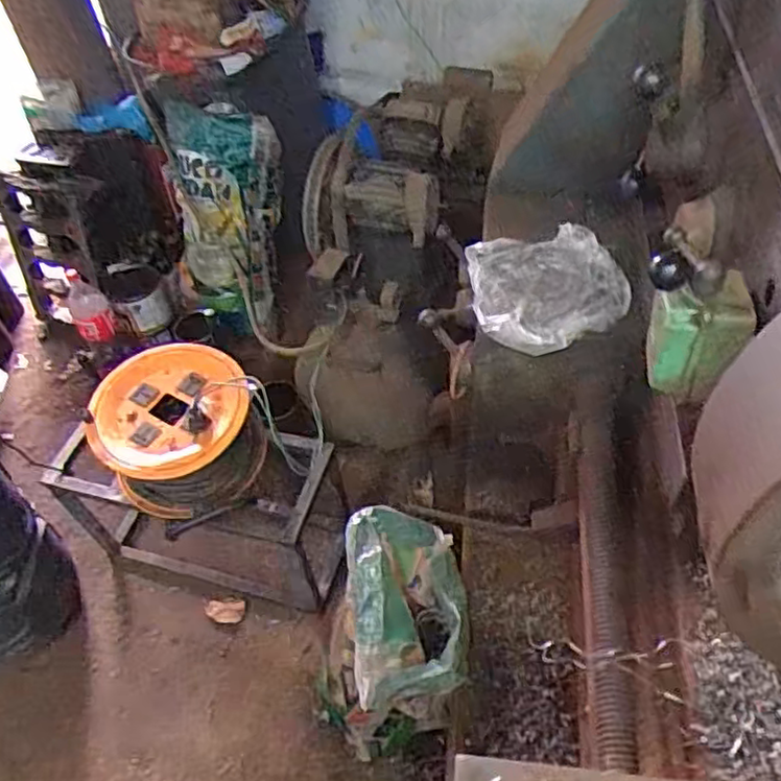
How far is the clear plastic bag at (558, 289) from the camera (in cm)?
97.0
